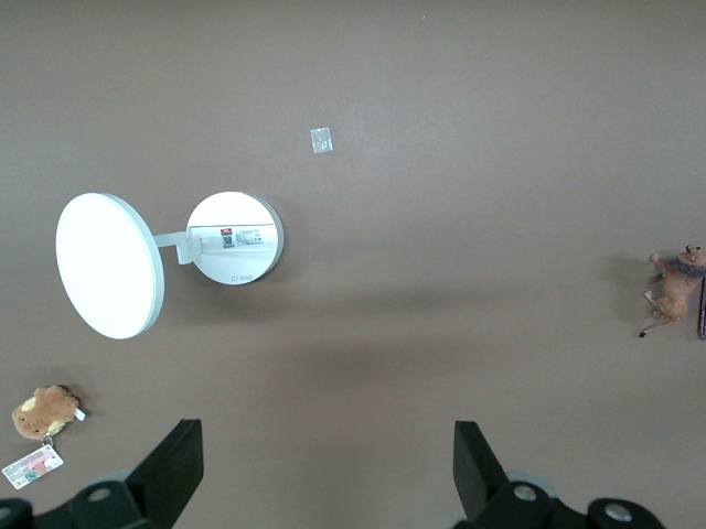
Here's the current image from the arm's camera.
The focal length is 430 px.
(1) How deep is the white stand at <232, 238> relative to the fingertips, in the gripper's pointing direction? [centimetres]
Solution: 38.5 cm or so.
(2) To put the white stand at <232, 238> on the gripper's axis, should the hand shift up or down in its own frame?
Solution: Move up.
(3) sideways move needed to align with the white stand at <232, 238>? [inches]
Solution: Close to 5.8 in left.
